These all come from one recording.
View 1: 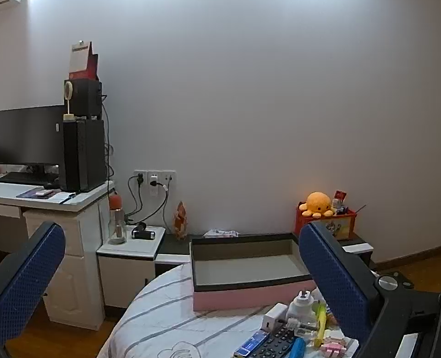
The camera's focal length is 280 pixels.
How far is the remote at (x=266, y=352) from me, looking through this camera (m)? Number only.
0.37
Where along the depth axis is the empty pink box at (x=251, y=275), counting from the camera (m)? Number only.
0.63
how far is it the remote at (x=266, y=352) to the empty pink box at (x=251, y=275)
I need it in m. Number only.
0.26
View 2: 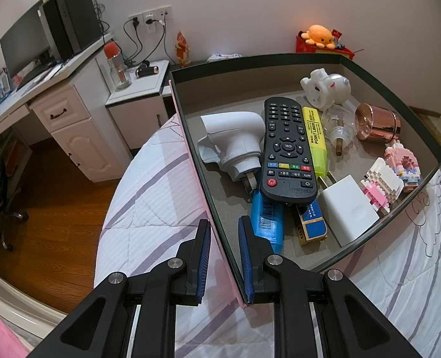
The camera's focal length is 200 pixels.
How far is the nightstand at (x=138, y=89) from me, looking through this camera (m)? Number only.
0.82
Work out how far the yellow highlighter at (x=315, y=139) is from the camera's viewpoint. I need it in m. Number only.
0.18
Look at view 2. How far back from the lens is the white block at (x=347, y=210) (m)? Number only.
0.13
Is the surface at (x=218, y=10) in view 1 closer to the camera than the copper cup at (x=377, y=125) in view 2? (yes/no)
No
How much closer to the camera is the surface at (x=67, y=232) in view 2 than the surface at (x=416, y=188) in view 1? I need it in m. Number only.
0.81
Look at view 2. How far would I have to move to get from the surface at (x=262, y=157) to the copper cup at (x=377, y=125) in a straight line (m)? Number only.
0.15
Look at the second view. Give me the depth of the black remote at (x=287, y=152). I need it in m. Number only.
0.16
